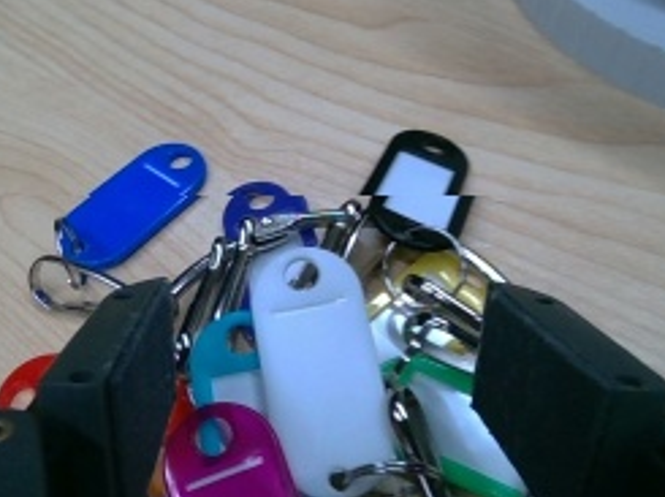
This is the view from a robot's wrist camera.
- Should a rope on the blue tag located at (150, 191) be pulled rightwards to centre it in the frame? Format: JSON
- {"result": "yes"}
- Suppose the left side of the image were blacked out. Would the blue tag located at (150, 191) be hidden? Format: JSON
- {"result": "yes"}
